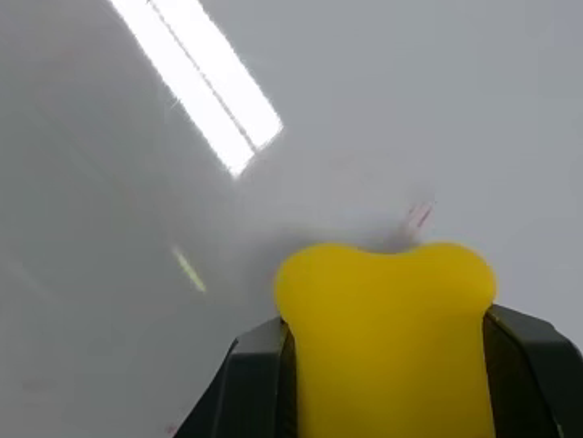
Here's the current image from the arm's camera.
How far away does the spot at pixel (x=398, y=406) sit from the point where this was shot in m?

0.085 metres

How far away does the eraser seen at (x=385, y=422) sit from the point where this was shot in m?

0.084 metres

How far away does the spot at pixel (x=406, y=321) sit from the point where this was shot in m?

0.092 metres

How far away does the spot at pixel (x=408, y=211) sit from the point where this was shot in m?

0.117 metres

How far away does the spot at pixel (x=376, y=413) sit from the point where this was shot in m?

0.084 metres

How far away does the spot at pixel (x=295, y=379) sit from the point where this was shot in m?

0.087 metres

